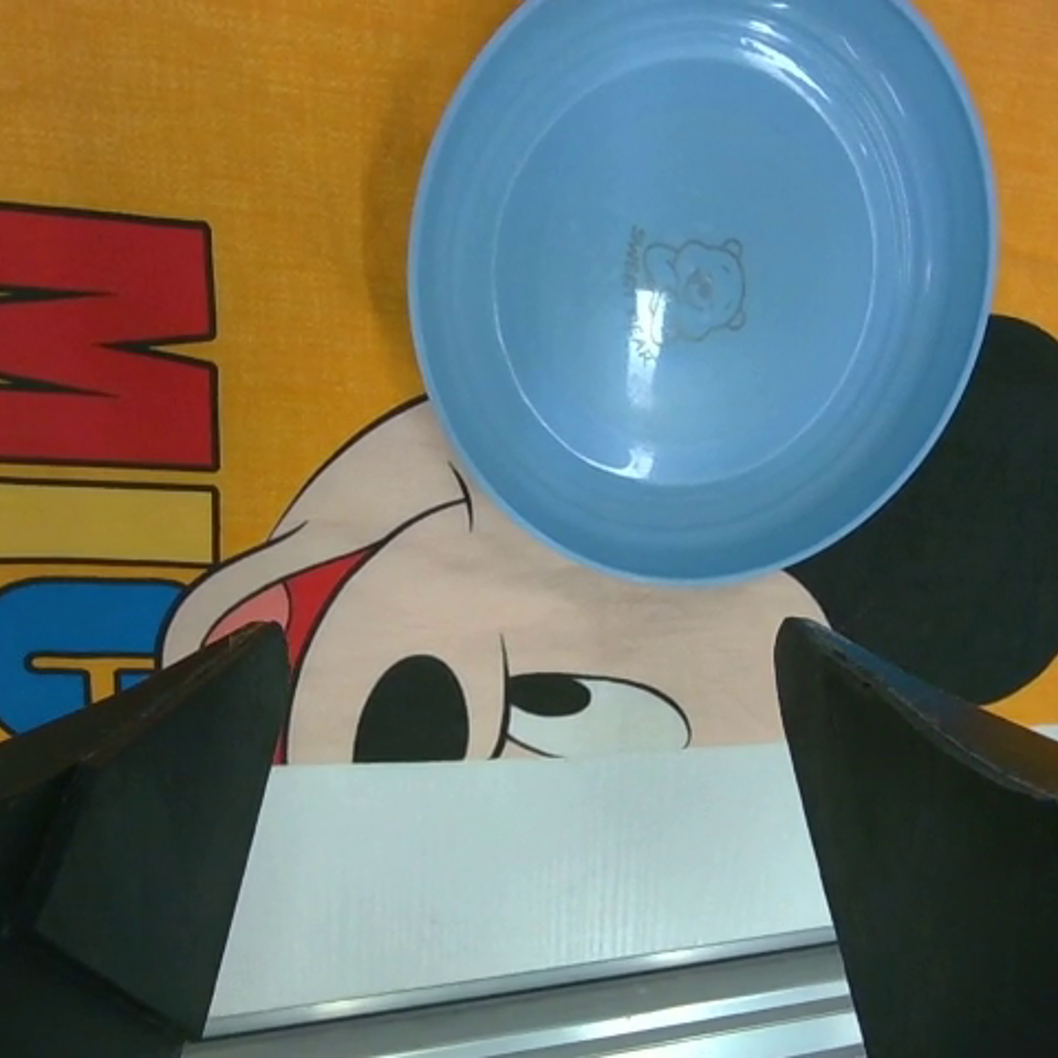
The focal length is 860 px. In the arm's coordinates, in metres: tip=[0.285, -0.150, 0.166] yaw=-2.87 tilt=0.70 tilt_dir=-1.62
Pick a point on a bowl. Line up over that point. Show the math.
Bowl: at (704, 232)
Going straight down, the gripper lands at: (419, 496)
Error right in the image ≈ 0.097 m
Error up in the image ≈ 0.086 m
Image right, in the arm's axes = (cos(yaw), sin(yaw)) = (cos(-2.87), sin(-2.87)) = (-0.963, -0.268)
Image up, in the arm's axes = (-sin(yaw), cos(yaw)) = (0.268, -0.963)
Move = error right × image right + error up × image up = 0.097 × (-0.963, -0.268) + 0.086 × (0.268, -0.963) = (-0.070, -0.109) m
Goal = tip + move = (0.285, -0.150) + (-0.070, -0.109) = (0.215, -0.259) m
Distance to move = √((-0.070)² + (-0.109)²) = 0.130 m
Lined up before moving (within 0.02 m)? 0.130 ≥ 0.02, so no
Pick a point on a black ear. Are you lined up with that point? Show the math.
Black ear: at (968, 578)
Going straight down, the gripper lands at: (419, 496)
Error right in the image ≈ 0.224 m
Error up in the image ≈ -0.045 m
Image right, in the arm's axes = (cos(yaw), sin(yaw)) = (cos(-2.87), sin(-2.87)) = (-0.963, -0.268)
Image up, in the arm's axes = (-sin(yaw), cos(yaw)) = (0.268, -0.963)
Move = error right × image right + error up × image up = 0.224 × (-0.963, -0.268) + (-0.045) × (0.268, -0.963) = (-0.228, -0.017) m
Goal = tip + move = (0.285, -0.150) + (-0.228, -0.017) = (0.057, -0.167) m
Distance to move = √((-0.228)² + (-0.017)²) = 0.229 m
Lined up (within 0.02 m)? 0.229 ≥ 0.02, so no
